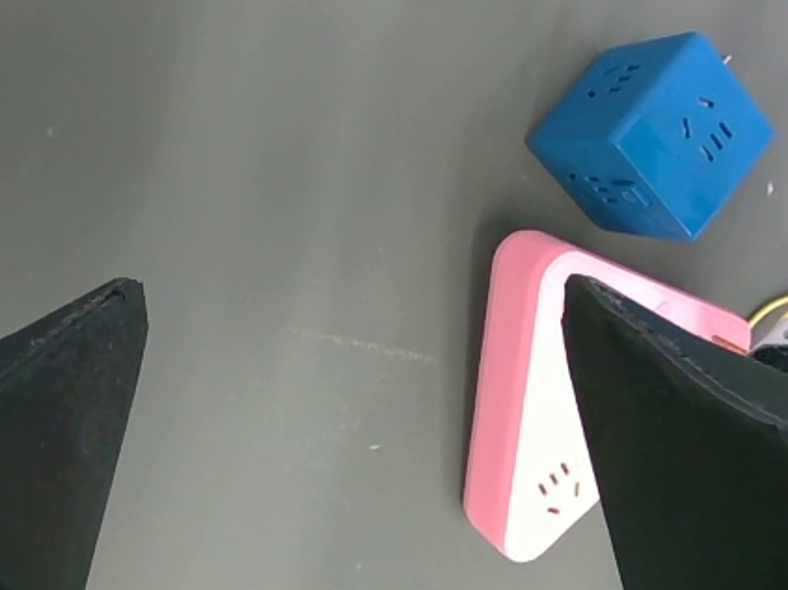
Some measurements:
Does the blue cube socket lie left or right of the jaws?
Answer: From what I can see, right.
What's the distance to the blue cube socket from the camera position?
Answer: Roughly 271 millimetres.
